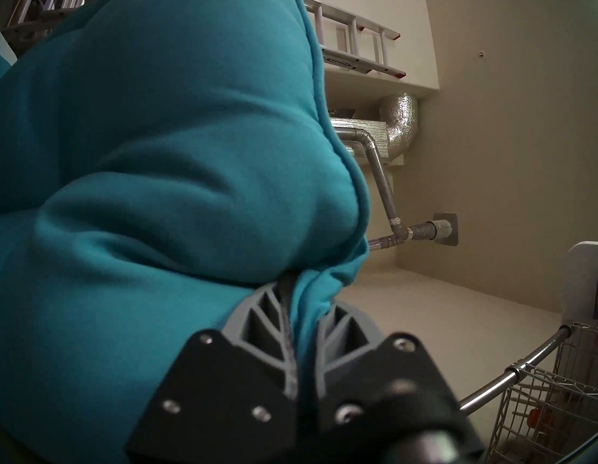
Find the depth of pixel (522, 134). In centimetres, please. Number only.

154.1

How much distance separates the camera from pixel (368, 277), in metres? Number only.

2.673

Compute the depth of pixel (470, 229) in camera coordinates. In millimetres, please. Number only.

2051

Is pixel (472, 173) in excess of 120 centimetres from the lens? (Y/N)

Y.

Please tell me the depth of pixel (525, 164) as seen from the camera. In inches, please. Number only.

61.5

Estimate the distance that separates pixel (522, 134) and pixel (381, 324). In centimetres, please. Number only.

164.4

